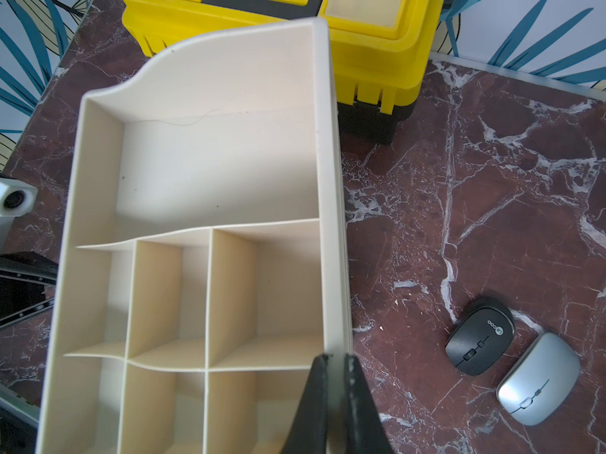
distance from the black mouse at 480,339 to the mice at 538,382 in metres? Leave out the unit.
0.080
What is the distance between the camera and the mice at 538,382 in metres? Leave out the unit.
0.314
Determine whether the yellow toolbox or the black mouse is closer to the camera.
yellow toolbox
